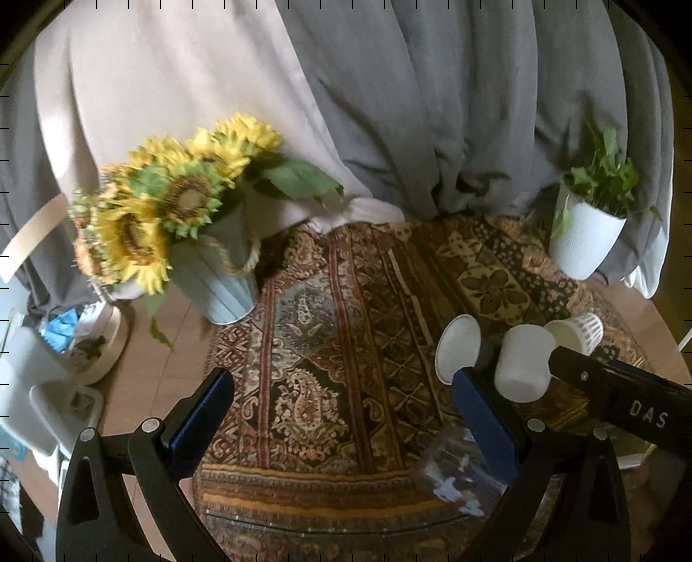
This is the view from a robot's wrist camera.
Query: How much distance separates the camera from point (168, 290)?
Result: 18.0in
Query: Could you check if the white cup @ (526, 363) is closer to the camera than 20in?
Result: Yep
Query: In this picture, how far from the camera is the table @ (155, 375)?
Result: 12.3in
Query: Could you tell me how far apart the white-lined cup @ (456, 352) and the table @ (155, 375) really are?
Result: 16.1in
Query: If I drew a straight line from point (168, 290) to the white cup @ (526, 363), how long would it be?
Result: 23.4in
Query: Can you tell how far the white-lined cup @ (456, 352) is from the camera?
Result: 10.4in
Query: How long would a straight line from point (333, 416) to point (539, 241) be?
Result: 19.2in
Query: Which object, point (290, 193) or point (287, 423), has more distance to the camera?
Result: Point (290, 193)
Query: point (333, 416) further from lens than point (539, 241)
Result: Nope
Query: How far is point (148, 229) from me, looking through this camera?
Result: 6.6in
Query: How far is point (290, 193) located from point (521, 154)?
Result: 13.4in
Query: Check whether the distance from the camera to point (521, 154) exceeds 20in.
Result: Nope
